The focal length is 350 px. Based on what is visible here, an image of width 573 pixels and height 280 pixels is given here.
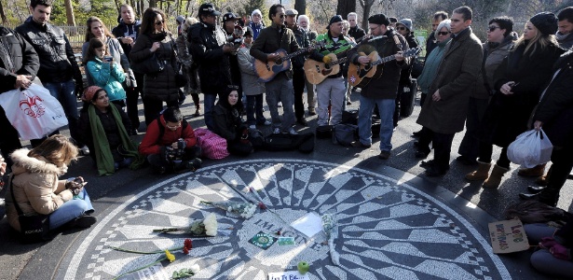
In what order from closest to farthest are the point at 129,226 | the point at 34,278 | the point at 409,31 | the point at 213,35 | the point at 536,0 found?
the point at 34,278
the point at 129,226
the point at 213,35
the point at 409,31
the point at 536,0

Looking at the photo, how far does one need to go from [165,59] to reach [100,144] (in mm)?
1660

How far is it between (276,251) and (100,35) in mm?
4473

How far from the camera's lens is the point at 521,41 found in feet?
13.7

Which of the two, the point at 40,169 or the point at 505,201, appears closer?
the point at 40,169

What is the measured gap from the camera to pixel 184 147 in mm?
5090

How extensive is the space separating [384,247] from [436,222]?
0.84 metres

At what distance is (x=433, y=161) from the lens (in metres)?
5.12

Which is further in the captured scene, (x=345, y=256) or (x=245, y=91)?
(x=245, y=91)

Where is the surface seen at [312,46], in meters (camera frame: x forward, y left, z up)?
(6.21, -0.46, 1.65)

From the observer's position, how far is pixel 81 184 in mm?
3873

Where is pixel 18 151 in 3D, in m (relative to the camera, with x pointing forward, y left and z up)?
(3.31, 2.53, -0.11)

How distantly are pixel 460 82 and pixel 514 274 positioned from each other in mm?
2295

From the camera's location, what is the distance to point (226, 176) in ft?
16.6

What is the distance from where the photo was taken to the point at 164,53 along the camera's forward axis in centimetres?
558

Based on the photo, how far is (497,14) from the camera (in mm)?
26828

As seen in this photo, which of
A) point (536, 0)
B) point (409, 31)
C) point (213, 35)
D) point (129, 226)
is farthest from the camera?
point (536, 0)

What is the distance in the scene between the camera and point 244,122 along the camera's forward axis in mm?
6109

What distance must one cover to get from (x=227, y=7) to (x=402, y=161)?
36.0m

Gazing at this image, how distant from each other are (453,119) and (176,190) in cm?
378

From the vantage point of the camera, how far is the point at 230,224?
3908 mm

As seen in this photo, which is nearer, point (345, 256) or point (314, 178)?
point (345, 256)

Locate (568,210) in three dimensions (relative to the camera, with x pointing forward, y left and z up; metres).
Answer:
(4.23, -3.40, -0.85)
